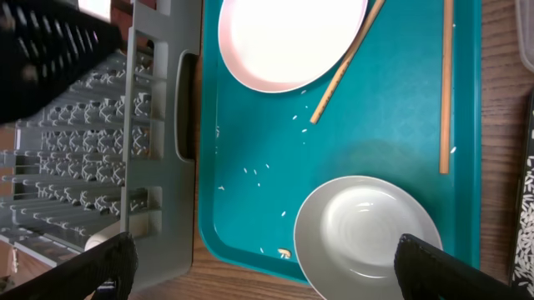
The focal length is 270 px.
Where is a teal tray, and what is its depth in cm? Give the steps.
Position in the image: (373, 137)
Edge pixels: (200, 141), (480, 141)
Apparent span = 480 - 200 = 280 px
True span ≈ 30.2 cm
Distance from the camera = focal length × true span / apparent span = 270 × 30.2 / 280 = 29.1 cm
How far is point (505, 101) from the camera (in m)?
0.22
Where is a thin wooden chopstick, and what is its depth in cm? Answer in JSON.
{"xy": [353, 49], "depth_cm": 27.7}
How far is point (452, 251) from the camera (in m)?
0.23
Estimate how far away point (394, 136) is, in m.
0.26
